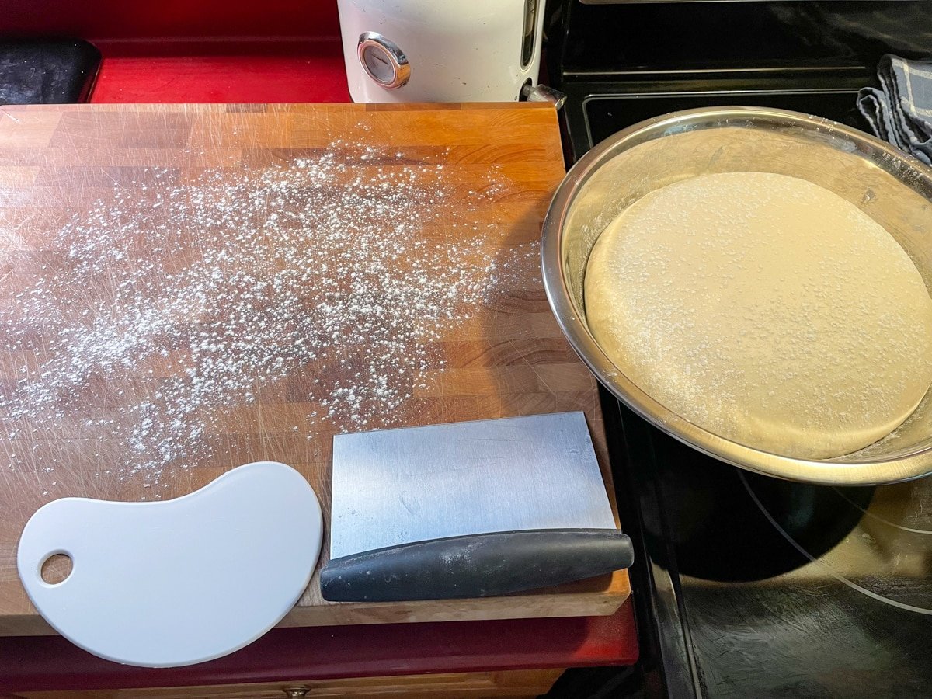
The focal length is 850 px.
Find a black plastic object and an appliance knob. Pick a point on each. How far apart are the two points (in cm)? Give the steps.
Black plastic object: pixel (477, 565), depth ≈ 42.9 cm
Appliance knob: pixel (383, 60), depth ≈ 60.4 cm
Difference across the image ≈ 32.2 cm
Depth difference = 60.4 − 42.9 = 17.5 cm
Total distance = √(difference across the image² + depth difference²) = √(32.2² + 17.5²) = 36.6 cm
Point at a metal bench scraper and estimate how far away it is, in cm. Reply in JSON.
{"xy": [469, 509], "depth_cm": 46.2}
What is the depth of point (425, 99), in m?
0.636
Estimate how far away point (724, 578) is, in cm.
47.4
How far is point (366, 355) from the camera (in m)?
0.521
